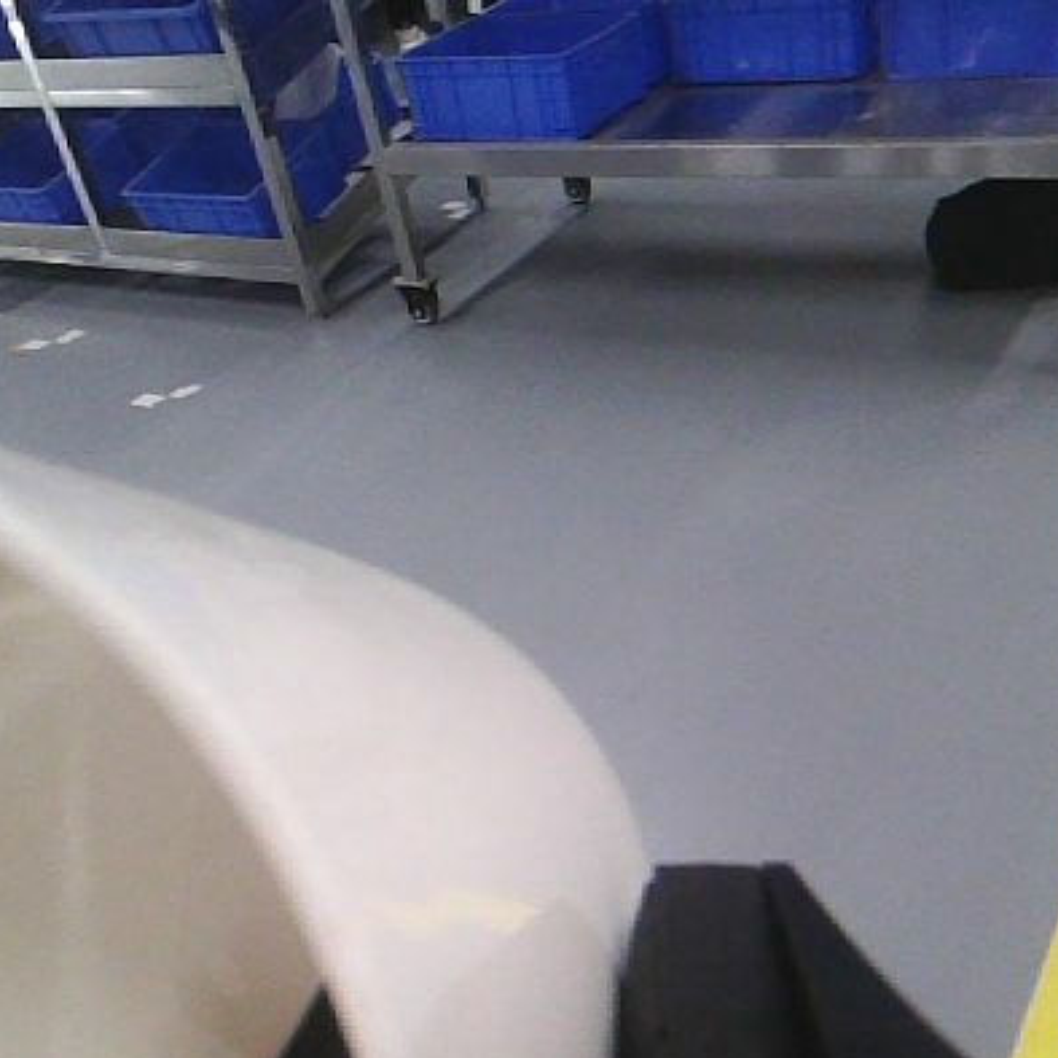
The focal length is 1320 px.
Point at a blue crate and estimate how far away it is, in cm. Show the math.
Location: (508, 73)
Edges: (404, 75), (643, 75)
Apparent size = 643 − 404 = 239 px
Actual size ≈ 46.3 cm
Distance = focal length × actual size ÷ apparent size = 1320 × 46.3 ÷ 239 = 255.7 cm
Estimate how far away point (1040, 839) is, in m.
1.423
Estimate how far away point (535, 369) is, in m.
2.545
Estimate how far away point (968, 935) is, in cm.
133.9
